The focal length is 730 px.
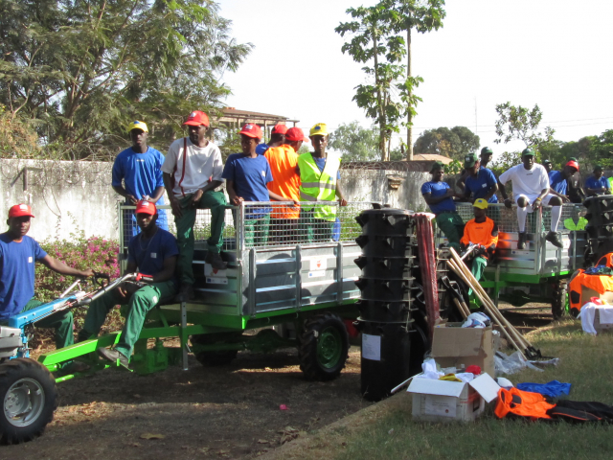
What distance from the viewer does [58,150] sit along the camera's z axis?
13570 mm

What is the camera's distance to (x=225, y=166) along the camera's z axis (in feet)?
23.7

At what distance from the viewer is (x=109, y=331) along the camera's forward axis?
877 cm

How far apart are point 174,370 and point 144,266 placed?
5.61 ft

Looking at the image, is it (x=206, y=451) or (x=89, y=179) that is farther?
(x=89, y=179)

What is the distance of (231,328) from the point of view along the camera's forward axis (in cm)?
667

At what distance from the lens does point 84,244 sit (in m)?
9.49

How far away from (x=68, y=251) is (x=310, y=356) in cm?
361

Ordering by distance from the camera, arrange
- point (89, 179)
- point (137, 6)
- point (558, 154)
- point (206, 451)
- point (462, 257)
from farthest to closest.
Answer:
point (558, 154) → point (137, 6) → point (89, 179) → point (462, 257) → point (206, 451)

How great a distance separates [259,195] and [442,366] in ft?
8.00

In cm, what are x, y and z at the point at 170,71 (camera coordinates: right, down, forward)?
(-421, -491, 2291)

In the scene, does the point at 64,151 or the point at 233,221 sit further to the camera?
the point at 64,151

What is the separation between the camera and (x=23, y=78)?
68.9 feet

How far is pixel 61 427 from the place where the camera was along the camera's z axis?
577 centimetres

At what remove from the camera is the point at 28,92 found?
21455 millimetres

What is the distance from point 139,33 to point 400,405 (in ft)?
61.5

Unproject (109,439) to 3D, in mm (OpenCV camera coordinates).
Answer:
(-1442, 1540, 5470)

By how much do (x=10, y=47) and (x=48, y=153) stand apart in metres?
10.1

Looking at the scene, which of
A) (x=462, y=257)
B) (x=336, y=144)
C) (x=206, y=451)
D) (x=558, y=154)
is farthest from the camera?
(x=336, y=144)

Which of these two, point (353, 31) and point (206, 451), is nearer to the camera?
point (206, 451)

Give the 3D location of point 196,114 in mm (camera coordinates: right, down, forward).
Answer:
(-1079, -1143, 7306)

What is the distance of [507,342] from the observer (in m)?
7.32

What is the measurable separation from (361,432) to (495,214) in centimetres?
587
